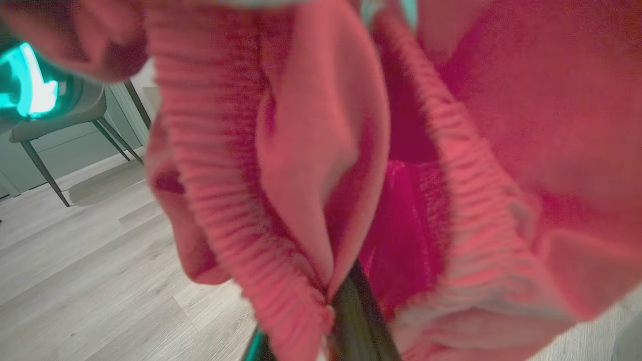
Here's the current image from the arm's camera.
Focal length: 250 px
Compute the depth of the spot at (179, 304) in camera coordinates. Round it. Approx. 84 cm.
